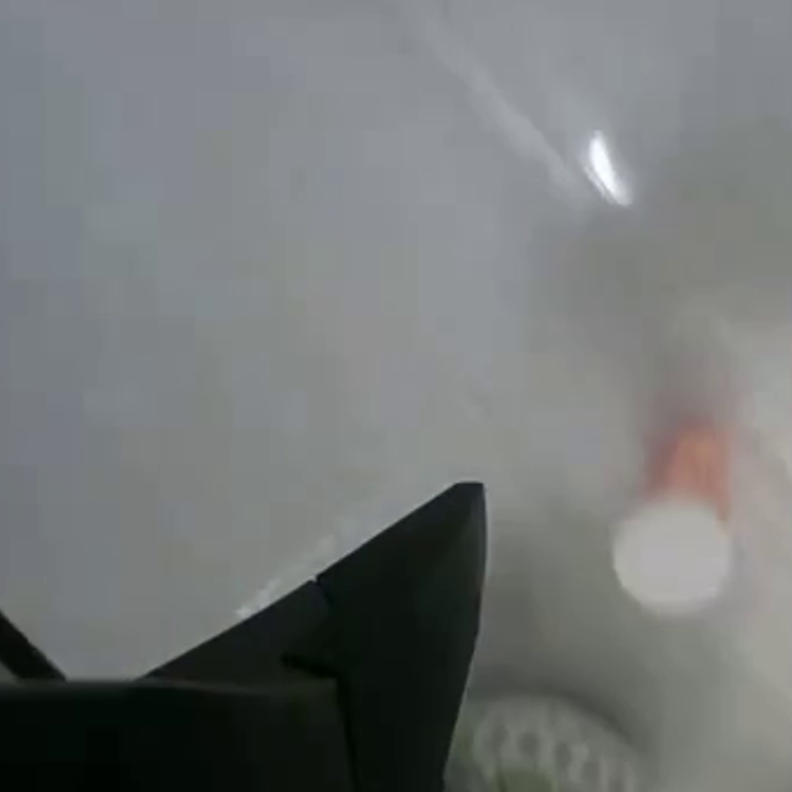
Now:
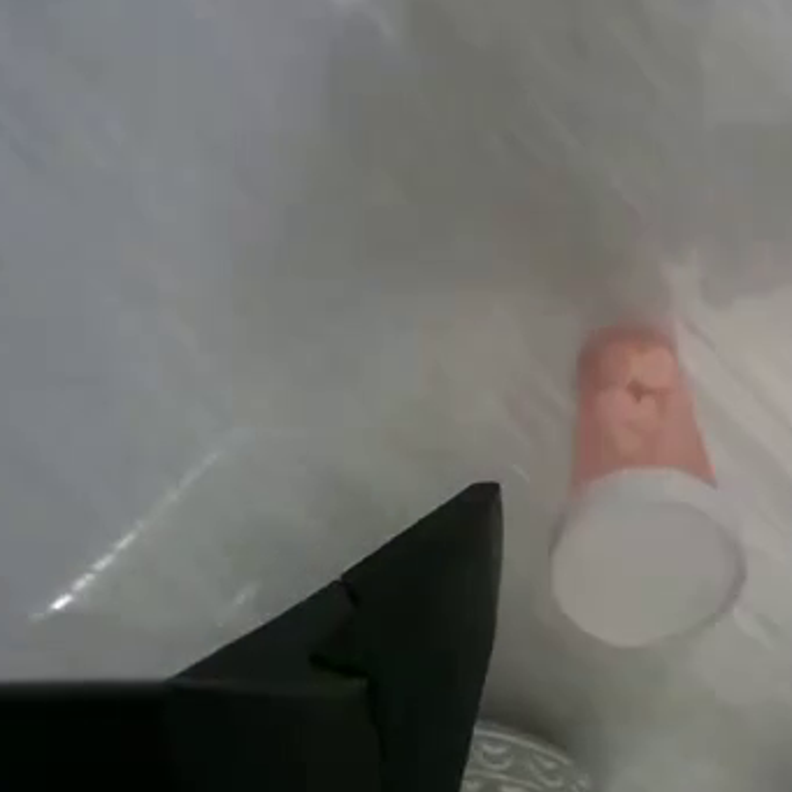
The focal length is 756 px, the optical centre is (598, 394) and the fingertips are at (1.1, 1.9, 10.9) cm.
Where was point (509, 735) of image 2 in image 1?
[579, 714]
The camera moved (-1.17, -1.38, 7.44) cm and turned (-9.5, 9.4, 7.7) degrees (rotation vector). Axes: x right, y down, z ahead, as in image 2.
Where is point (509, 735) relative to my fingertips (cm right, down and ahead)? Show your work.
In image 1: (579, 714)
Lens distortion: small
Without the rotation = (579, 714) rotated by (9.5, -9.4, -7.7) degrees = (491, 586)
Disparity in y = 586 − 735 = -149 px
Pixels from centre = 586 − 394 = 192 px
Depth = (focal length × move down − pixels from centre × move ahead) / disparity = (756 × (-1.38) − 192 × 7.44) / (-149) = (-1043.28 − 1428.48) / (-149) = -2471.76 / (-149) = 16.6 cm
Right of the camera = (x − centre x) × depth / focal length = (509 − 598) × 16.6 / 756 = -2.0 cm
Down from the camera = (y − centre y) × depth / focal length = (735 − 394) × 16.6 / 756 = 7.5 cm
From the fingertips = (right, down, depth) − fingertips = (-2.0, 7.5, 16.6) − (1.1, 1.9, 10.9) = (-3.1, 5.6, 5.7) cm
Would closing now pinch that exact spot? no
